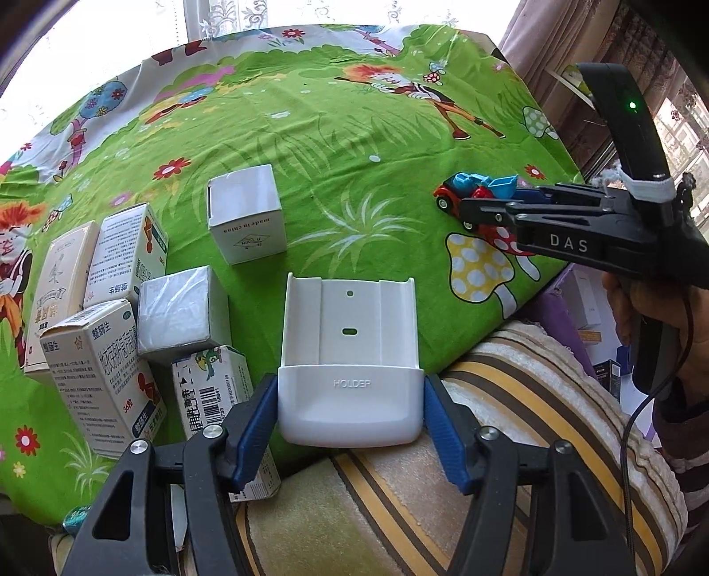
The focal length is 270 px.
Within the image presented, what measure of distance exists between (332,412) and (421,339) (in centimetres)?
7.6

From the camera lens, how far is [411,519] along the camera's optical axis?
0.081 metres

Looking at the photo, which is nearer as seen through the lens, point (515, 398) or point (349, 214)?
point (515, 398)

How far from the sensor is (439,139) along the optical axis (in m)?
0.242

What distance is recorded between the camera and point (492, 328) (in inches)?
6.65

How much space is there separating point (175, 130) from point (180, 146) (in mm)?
51

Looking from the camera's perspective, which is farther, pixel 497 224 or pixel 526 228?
pixel 497 224

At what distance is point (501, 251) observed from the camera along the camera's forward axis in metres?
0.192

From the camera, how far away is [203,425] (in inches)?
4.05

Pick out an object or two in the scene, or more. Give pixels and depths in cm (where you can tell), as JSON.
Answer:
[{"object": "striped cushion", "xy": [410, 481], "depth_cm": 9.5}, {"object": "white plastic holder", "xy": [350, 359]}, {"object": "green cartoon cloth", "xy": [337, 145], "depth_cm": 21.6}]

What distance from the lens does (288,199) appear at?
186mm

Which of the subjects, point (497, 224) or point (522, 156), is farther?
point (522, 156)

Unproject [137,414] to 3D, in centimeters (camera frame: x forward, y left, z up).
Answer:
(9.1, 9.9, -5.0)

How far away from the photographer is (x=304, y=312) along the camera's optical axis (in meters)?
0.132

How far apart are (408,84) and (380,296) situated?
0.377m

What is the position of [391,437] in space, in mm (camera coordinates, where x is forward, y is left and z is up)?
(103, -17, -54)

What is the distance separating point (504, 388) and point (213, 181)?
0.197 meters

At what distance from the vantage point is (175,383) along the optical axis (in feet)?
0.352
